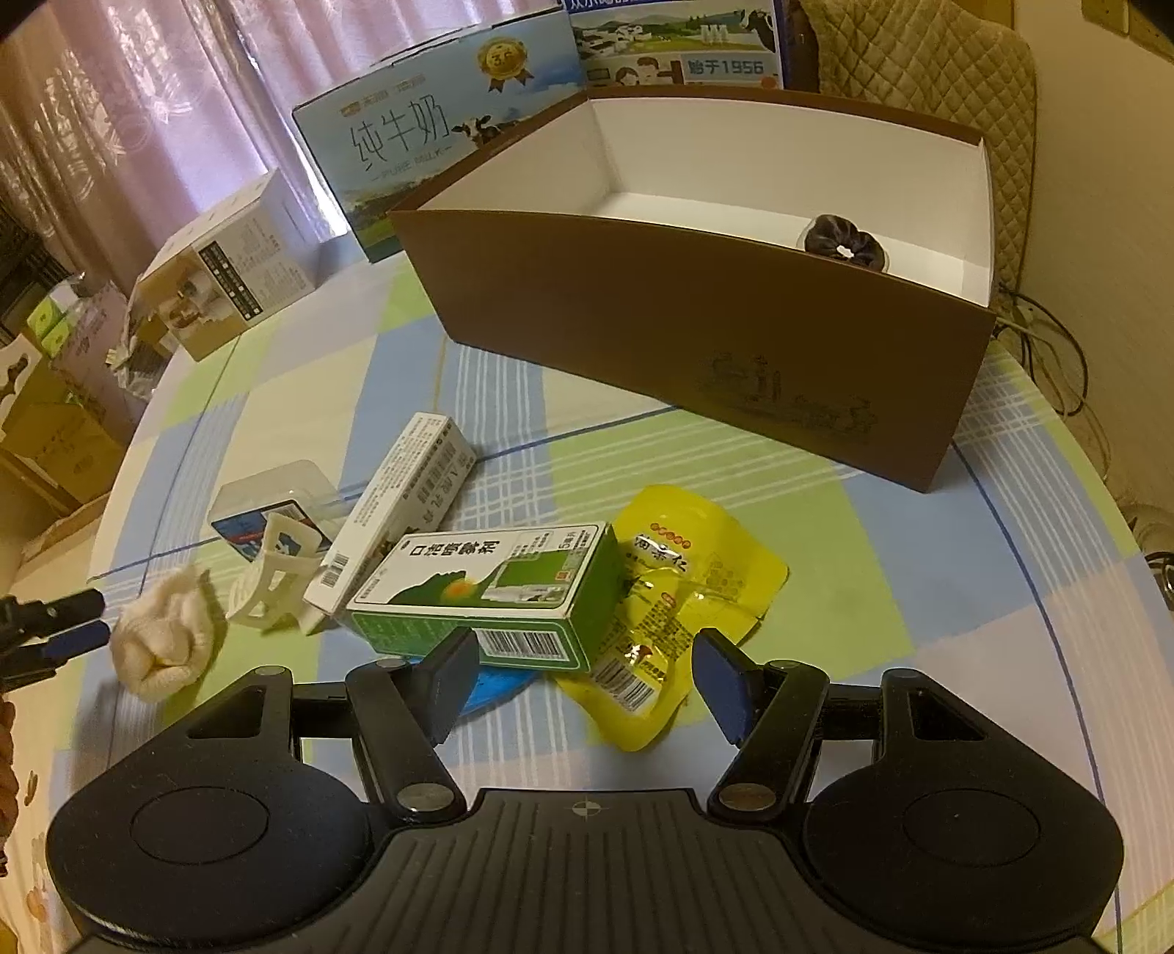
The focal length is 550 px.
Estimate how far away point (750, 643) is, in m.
0.230
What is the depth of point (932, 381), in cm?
19.0
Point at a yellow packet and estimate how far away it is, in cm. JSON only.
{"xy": [695, 564], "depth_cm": 23.3}
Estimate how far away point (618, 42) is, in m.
0.410
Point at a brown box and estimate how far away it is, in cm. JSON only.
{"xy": [621, 240], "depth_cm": 22.7}
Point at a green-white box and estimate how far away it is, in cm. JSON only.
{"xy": [540, 594], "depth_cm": 20.0}
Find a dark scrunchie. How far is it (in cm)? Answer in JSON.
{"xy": [829, 233], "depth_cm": 30.9}
